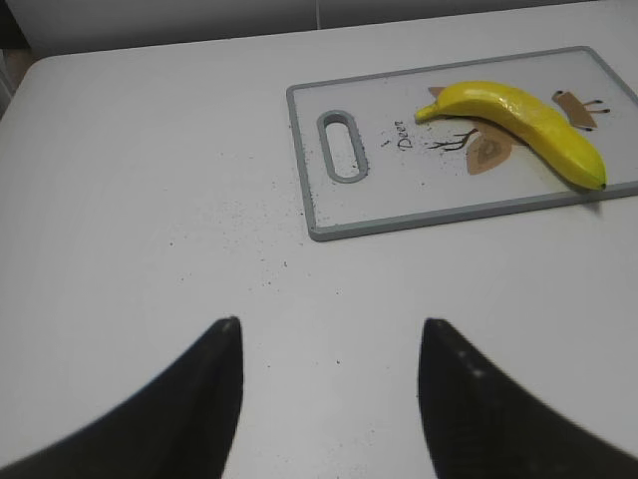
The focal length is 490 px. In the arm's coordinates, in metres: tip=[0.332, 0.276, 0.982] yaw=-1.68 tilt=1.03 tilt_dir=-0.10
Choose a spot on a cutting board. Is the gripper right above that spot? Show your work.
Cutting board: pixel (402, 175)
Where the gripper would land: below the picture
Gap right in the picture ≈ 0.070 m
Gap up in the picture ≈ 0.277 m
Picture right, in the arm's axes = (cos(yaw), sin(yaw)) = (cos(-1.68), sin(-1.68)) = (-0.109, -0.994)
Picture up, in the arm's axes = (-sin(yaw), cos(yaw)) = (0.994, -0.109)
Move = gap right * picture right + gap up * picture up = 0.070 * (-0.109, -0.994) + 0.277 * (0.994, -0.109) = (0.268, -0.100) m
New position = tip + move = (0.332, 0.276) + (0.268, -0.100) = (0.600, 0.176) m
Distance to move = sqrt(0.268^2 + (-0.100)^2) = 0.286 m
Lined up (within 0.02 m)? 0.286 >= 0.02, so no
